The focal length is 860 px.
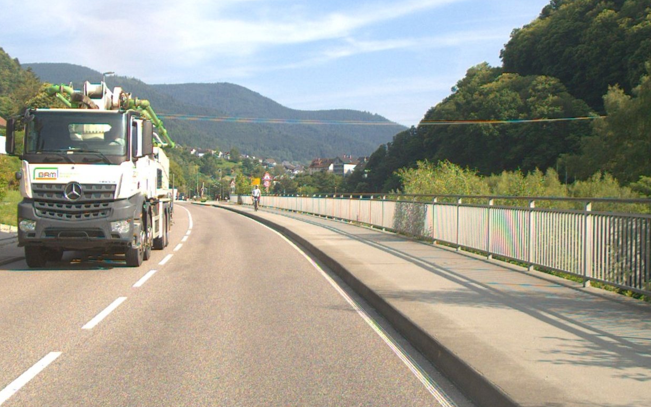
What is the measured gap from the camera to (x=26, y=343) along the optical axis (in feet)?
28.3

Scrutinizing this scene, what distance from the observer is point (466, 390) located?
6.64 metres

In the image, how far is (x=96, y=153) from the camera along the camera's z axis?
17.2 m

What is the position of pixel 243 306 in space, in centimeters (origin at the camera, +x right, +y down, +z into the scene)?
(-113, 134, 1168)

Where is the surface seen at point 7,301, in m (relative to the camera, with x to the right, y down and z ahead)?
(-4.59, 1.35, 12.11)

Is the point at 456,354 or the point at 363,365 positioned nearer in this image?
the point at 456,354

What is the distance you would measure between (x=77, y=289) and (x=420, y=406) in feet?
28.7

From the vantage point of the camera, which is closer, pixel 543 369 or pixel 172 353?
pixel 543 369

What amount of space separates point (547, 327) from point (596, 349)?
119cm

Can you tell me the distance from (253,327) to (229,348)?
1.41 metres

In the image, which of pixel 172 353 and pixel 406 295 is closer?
pixel 172 353

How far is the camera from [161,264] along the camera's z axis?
1869 centimetres

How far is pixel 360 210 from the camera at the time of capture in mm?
33829

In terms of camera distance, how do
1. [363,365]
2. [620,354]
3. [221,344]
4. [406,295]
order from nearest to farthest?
1. [620,354]
2. [363,365]
3. [221,344]
4. [406,295]

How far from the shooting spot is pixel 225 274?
16136mm

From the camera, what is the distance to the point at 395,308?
1035 cm

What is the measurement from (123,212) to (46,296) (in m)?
4.67

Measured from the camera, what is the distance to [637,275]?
35.8ft

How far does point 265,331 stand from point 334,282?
17.1 feet

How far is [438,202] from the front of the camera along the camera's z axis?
2150cm

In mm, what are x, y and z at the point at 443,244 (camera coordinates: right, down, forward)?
(2943, 960, 21622)

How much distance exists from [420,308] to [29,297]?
610cm

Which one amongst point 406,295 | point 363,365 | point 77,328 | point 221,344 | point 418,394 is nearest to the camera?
point 418,394
